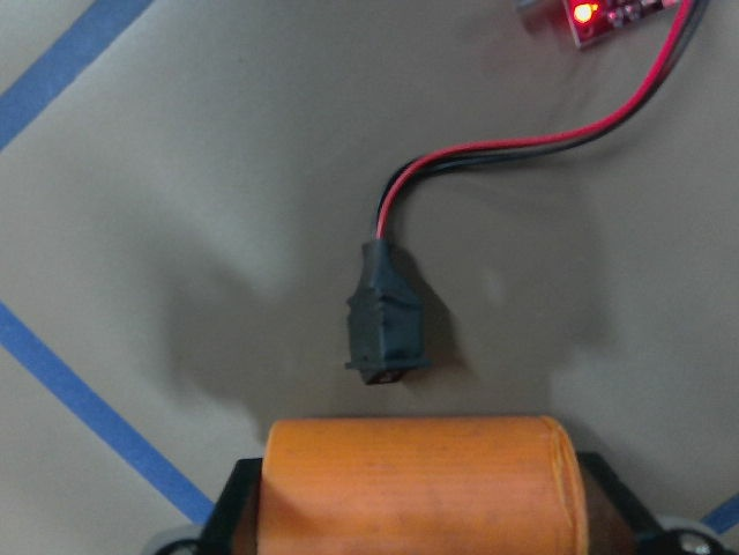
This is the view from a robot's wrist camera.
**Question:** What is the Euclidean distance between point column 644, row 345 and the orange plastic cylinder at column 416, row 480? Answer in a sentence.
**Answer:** The straight-line distance between point column 644, row 345 and the orange plastic cylinder at column 416, row 480 is 8.6 cm.

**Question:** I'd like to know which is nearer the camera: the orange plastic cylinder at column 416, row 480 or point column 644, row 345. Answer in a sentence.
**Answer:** Measured from the camera, the closer of the orange plastic cylinder at column 416, row 480 and point column 644, row 345 is the orange plastic cylinder at column 416, row 480.

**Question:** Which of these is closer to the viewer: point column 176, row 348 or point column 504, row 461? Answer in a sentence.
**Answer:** For point column 176, row 348 versus point column 504, row 461, closer to the camera is point column 504, row 461.

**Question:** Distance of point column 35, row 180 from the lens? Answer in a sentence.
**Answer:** Point column 35, row 180 has a depth from the camera of 15.0 cm.

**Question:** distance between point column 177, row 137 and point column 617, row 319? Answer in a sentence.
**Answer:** The straight-line distance between point column 177, row 137 and point column 617, row 319 is 13.9 cm.

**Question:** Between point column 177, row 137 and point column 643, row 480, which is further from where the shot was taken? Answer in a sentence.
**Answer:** Of the pair point column 643, row 480 and point column 177, row 137, the one farther out is point column 643, row 480.

